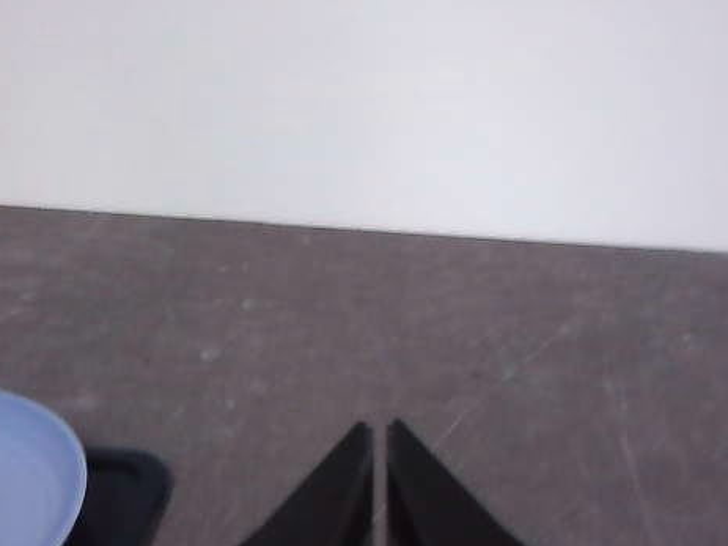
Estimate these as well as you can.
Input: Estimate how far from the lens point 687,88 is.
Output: 68.1 cm
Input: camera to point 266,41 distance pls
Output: 65.8 cm
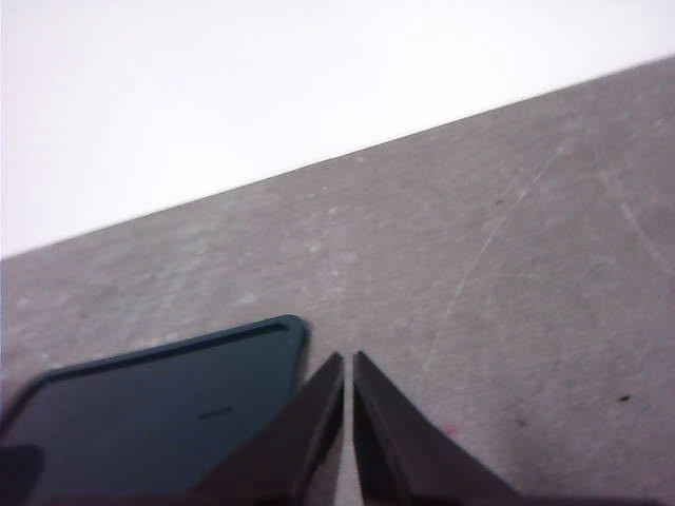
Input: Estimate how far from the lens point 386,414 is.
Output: 8.8 cm
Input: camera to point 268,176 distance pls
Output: 73.1 cm
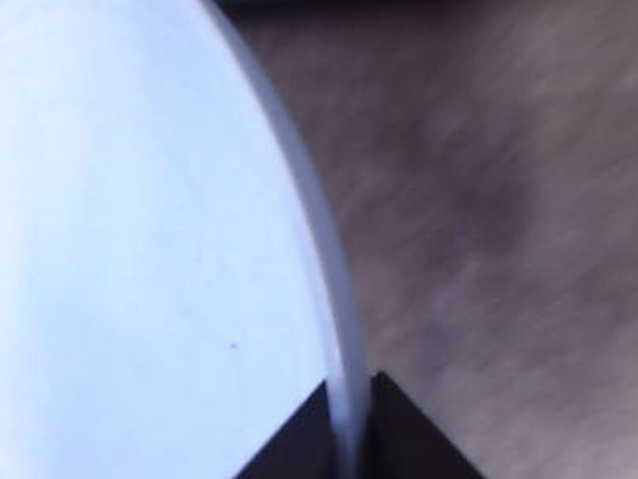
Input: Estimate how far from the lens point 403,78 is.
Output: 21.4 cm
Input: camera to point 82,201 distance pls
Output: 17.4 cm
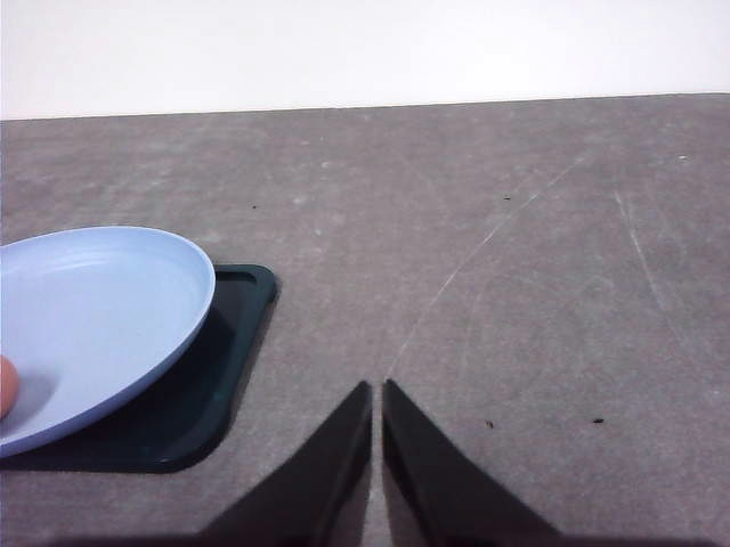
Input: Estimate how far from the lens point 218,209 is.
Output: 46.0 cm
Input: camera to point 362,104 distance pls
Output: 68.2 cm
